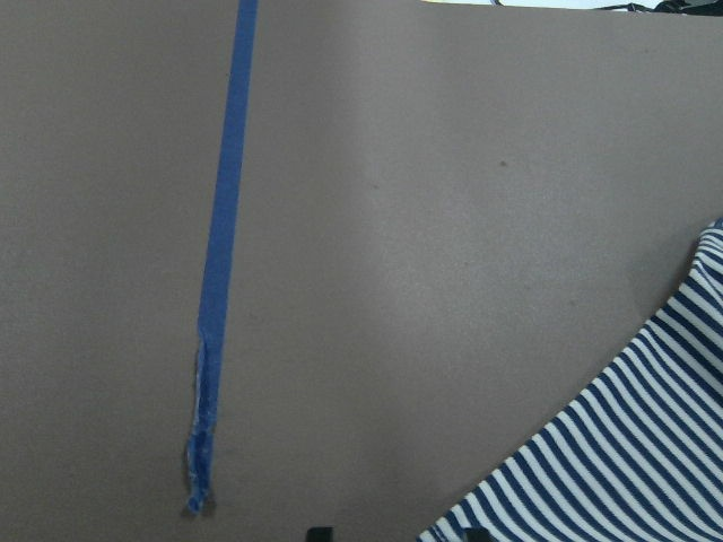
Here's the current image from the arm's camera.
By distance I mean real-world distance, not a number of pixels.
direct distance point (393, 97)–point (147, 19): 13.5 centimetres
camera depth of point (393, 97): 25.5 centimetres
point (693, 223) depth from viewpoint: 22.9 centimetres
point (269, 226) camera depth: 21.3 centimetres
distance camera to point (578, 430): 17.9 centimetres
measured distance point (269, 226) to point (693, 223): 18.3 centimetres
